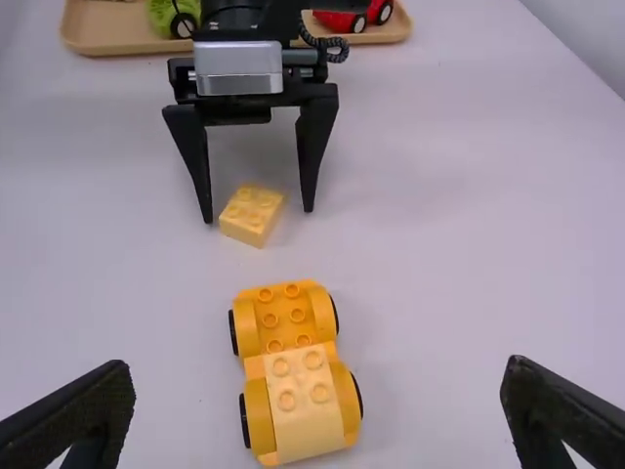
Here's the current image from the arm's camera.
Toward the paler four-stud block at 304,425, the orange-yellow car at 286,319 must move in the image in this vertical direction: down.
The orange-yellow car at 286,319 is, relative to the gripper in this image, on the left.
